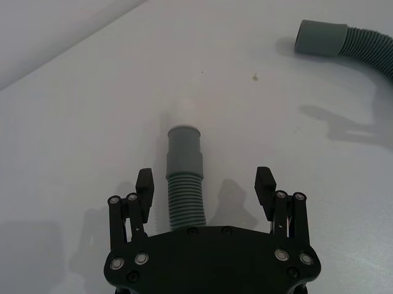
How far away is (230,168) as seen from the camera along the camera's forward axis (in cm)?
17.7

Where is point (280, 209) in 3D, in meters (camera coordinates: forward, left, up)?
(0.135, -0.047, -0.034)

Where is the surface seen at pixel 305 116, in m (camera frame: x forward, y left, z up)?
(0.203, -0.092, 0.027)

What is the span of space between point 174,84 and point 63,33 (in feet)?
0.418

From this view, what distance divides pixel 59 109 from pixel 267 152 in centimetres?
16.9

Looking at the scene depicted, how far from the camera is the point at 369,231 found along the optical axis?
0.541ft

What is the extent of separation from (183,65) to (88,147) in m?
0.111

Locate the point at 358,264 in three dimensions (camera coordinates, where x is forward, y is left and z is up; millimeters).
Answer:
(154, -105, -75)

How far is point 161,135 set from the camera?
188 millimetres

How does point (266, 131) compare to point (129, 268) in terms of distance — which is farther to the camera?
point (266, 131)

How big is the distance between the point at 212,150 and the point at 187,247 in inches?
3.58

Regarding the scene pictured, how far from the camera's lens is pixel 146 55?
0.224m

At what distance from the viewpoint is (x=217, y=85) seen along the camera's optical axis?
8.33 inches

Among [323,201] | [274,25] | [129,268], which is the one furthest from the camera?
[274,25]

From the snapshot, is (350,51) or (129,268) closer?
(129,268)

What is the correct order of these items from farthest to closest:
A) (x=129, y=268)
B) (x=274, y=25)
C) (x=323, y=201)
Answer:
(x=274, y=25) > (x=323, y=201) > (x=129, y=268)

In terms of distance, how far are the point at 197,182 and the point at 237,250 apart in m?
0.057

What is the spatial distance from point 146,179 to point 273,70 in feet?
0.515

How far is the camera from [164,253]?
102 millimetres

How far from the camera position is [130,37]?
0.767ft

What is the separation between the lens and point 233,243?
10.4 cm

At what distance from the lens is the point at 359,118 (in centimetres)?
20.9

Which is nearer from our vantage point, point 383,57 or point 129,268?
point 129,268
